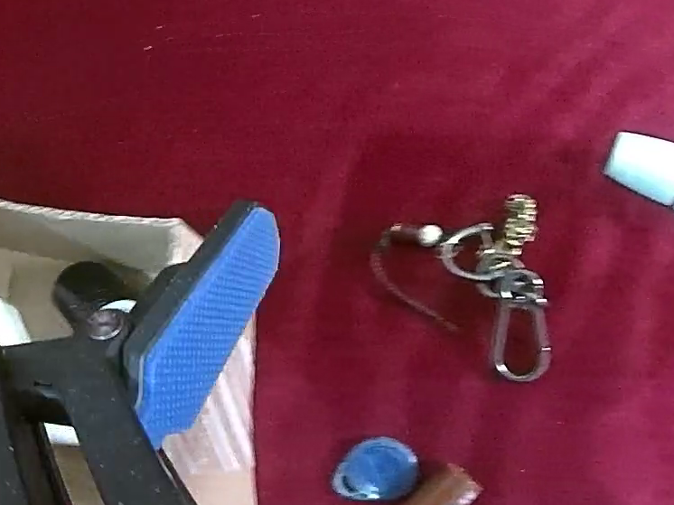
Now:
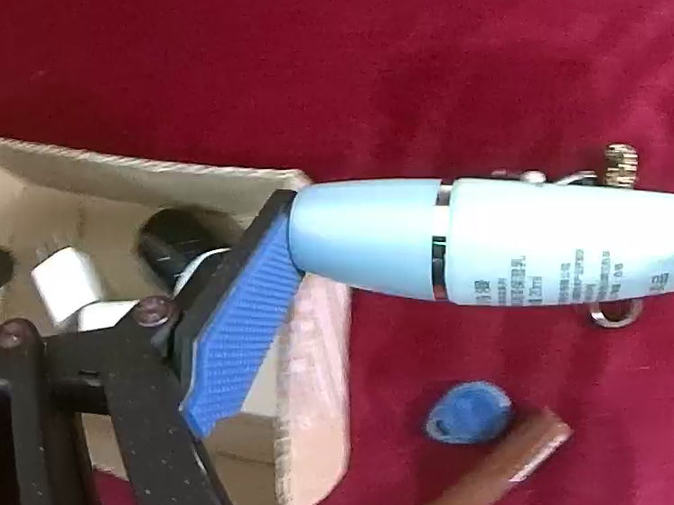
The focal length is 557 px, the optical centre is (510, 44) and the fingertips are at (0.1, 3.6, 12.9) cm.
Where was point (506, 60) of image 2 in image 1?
[411, 115]
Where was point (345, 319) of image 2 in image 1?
[250, 373]
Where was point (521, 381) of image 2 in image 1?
[427, 437]
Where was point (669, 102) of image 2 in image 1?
[571, 149]
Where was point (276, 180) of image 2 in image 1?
[174, 235]
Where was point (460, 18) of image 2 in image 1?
[367, 76]
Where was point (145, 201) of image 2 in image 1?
[58, 255]
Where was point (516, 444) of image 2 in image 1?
[424, 501]
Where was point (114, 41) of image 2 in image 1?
[49, 102]
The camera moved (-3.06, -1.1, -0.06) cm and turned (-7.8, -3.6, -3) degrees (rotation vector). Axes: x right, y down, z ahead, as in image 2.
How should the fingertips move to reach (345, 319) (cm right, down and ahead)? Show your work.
Match in image 1: (250, 373)
Lens distortion: too large to triangulate
Estimated depth: about 19.8 cm
Right of the camera: about -6.6 cm
Down from the camera: about 11.1 cm
Offset = (right, down, depth) - fingertips = (-6.6, 11.1, 19.8) - (0.1, 3.6, 12.9) = (-6.7, 7.5, 6.9) cm
Between the fingers? no
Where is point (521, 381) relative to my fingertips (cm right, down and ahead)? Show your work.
Match in image 1: (427, 437)
Lens distortion: too large to triangulate
Estimated depth: about 19.1 cm
Right of the camera: about 0.5 cm
Down from the camera: about 13.3 cm
Offset = (right, down, depth) - fingertips = (0.5, 13.3, 19.1) - (0.1, 3.6, 12.9) = (0.4, 9.7, 6.2) cm
Between the fingers? no
